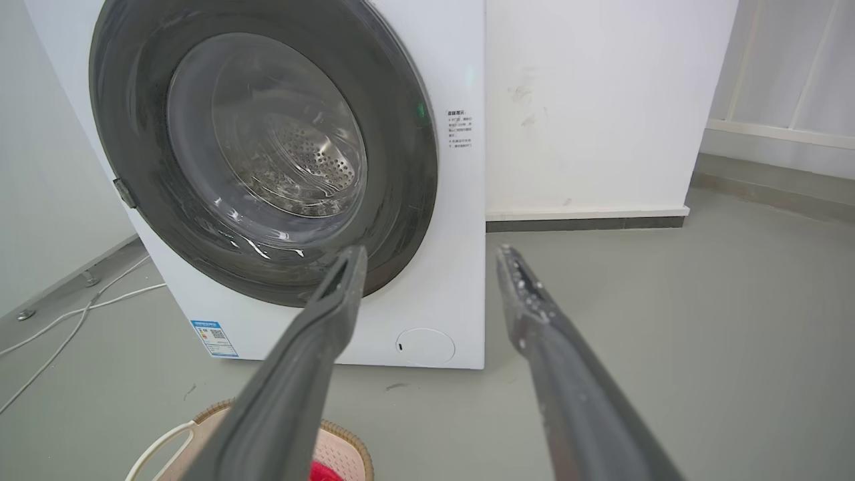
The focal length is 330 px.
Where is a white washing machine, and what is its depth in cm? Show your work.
Location: (280, 114)
Edges: (115, 184), (483, 184)
Apparent size = 483 − 115 = 368 px
Real size ≈ 55.3 cm
Distance from the camera = focal length × real size / apparent size = 330 × 55.3 / 368 = 49.6 cm
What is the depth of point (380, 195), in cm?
44.6
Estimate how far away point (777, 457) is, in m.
0.48
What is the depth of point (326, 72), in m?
0.38
